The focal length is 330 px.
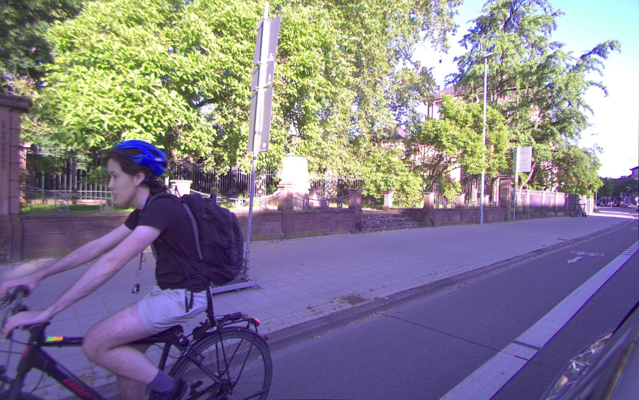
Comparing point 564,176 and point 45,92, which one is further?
point 564,176

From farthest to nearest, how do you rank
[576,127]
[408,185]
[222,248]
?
[576,127] > [408,185] > [222,248]

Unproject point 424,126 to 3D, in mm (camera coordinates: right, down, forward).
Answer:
(5985, -3684, 18131)

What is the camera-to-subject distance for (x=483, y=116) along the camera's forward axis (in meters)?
17.5

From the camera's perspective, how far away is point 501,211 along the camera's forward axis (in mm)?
19688

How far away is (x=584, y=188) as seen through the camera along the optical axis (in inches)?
1399

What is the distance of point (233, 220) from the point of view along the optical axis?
27.5 feet

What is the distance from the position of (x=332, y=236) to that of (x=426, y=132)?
35.8ft

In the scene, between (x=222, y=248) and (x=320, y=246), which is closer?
(x=222, y=248)

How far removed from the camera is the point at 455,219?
16.0 meters

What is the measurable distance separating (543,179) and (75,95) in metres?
44.7

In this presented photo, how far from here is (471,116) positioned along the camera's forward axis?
17.4 m

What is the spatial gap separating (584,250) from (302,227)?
8440 millimetres

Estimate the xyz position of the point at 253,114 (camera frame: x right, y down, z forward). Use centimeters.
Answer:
(-95, -121, 510)

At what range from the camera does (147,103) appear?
555 cm

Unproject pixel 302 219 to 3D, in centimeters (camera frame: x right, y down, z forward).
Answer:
(-38, 67, 984)

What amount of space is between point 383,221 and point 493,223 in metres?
7.23

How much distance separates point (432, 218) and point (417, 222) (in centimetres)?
69

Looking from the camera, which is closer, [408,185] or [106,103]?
[106,103]

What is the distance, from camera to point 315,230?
33.4 feet

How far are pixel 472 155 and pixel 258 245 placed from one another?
12.8m

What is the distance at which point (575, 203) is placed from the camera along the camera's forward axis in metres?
29.2

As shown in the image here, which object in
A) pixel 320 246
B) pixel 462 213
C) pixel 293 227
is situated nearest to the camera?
pixel 320 246
